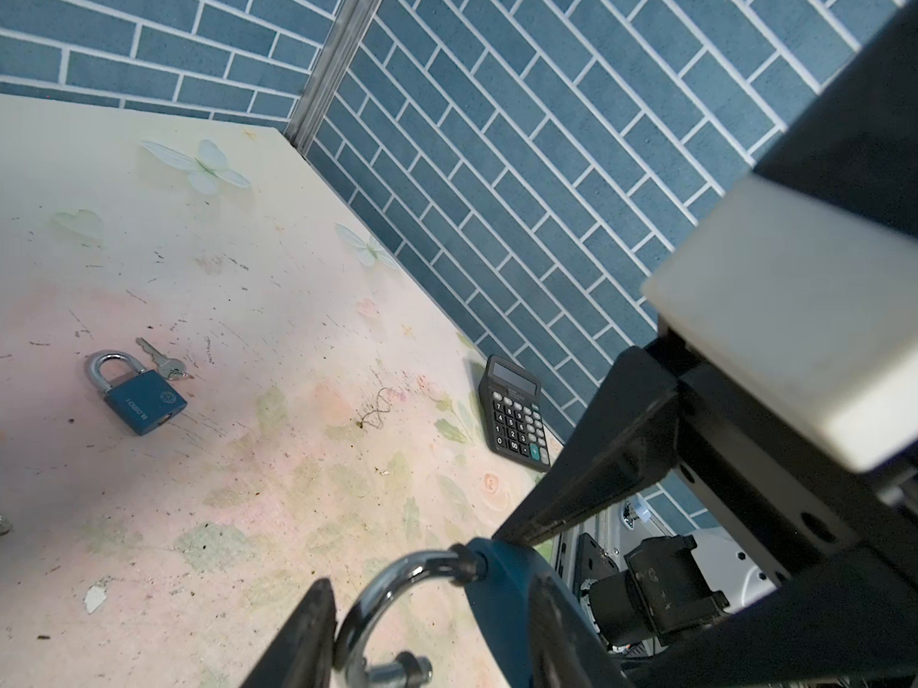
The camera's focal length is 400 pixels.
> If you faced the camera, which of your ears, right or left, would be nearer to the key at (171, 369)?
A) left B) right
B
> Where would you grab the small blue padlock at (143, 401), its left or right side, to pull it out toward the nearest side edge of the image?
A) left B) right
A
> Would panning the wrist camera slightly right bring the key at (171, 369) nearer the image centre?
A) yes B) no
B
